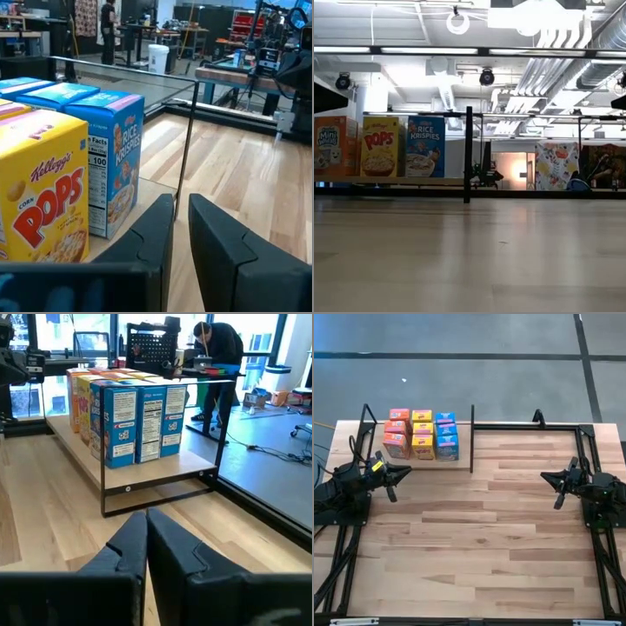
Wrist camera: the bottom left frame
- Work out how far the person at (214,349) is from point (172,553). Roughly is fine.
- Approximately 11 feet.
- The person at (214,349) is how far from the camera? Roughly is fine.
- 11 feet or so.
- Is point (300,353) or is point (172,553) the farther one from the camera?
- I think point (300,353).
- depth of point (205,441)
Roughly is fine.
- Roughly 11 feet from the viewpoint.
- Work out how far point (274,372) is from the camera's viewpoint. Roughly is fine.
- 17 feet or so.
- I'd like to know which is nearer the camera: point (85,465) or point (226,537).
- Point (226,537) is closer to the camera.
